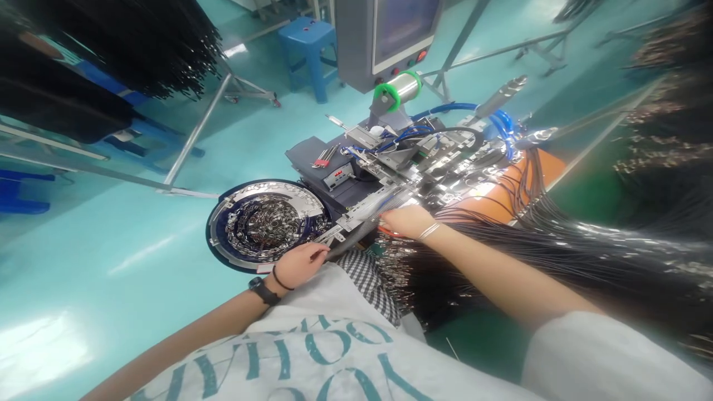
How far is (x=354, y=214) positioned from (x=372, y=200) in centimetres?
6.8

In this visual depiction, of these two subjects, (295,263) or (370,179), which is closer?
(295,263)

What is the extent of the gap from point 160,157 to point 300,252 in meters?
1.777

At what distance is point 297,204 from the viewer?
0.428m

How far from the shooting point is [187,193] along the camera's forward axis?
111.0 cm

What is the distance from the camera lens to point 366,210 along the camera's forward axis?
45.2cm

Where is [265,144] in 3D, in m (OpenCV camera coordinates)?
(-0.689, -0.607, 1.444)

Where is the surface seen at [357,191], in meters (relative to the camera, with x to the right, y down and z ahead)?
(0.029, -0.039, 0.613)

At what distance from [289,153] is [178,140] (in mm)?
1440

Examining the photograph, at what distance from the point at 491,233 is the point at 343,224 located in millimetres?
358

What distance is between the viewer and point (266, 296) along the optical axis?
10.94 inches

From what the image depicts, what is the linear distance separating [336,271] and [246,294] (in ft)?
0.576

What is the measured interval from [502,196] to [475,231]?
6.47 inches

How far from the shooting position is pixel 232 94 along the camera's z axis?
1.425 metres

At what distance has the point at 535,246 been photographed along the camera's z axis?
1.269ft

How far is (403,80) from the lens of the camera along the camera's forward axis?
1.063 feet

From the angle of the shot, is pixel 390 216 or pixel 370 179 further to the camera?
pixel 370 179

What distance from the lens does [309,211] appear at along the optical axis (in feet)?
1.373

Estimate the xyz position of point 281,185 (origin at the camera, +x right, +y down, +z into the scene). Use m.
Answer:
(-0.174, -0.046, 0.447)

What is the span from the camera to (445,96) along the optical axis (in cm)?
132.9
